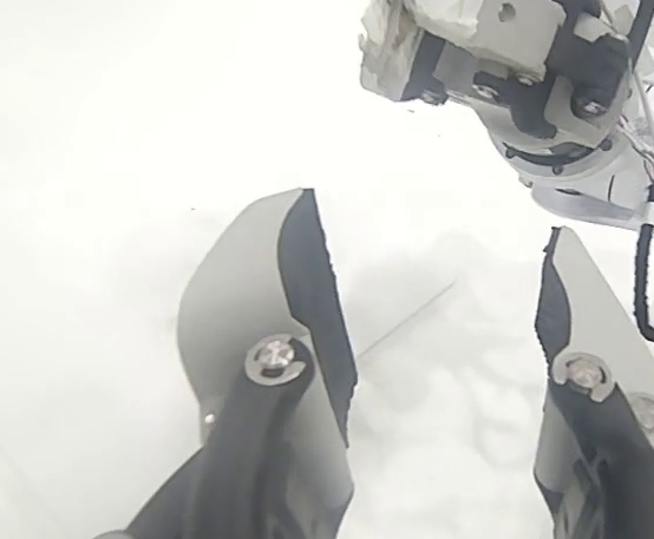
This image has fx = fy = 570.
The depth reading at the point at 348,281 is 39.3 centimetres.
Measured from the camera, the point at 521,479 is 34.4 centimetres away.
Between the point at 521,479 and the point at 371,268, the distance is 17.4 centimetres.
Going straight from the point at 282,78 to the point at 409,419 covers 32.7 centimetres.
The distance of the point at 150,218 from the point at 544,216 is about 36.6 centimetres.
